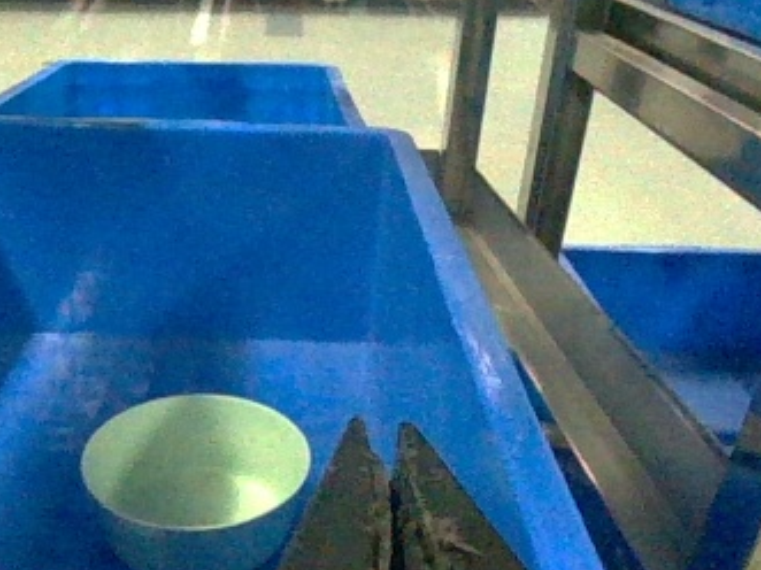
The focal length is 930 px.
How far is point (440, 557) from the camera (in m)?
0.077
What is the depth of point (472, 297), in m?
0.405
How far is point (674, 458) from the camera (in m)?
0.585
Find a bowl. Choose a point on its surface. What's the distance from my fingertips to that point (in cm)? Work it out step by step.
Where the fingertips would meet: at (378, 449), depth ≈ 10.1 cm
Bowl: at (194, 476), depth ≈ 54.6 cm
Ahead = object depth − fingertip depth = 54.6 − 10.1 = 44.5 cm
Right of the fingertips ≈ -6.9 cm
Down from the fingertips ≈ 11.7 cm
Distance = √(ahead² + right² + down²) = √(44.5² + (-6.9)² + 11.7²) = 46.5 cm
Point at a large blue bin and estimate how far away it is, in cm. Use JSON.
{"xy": [10, 290], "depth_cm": 71.2}
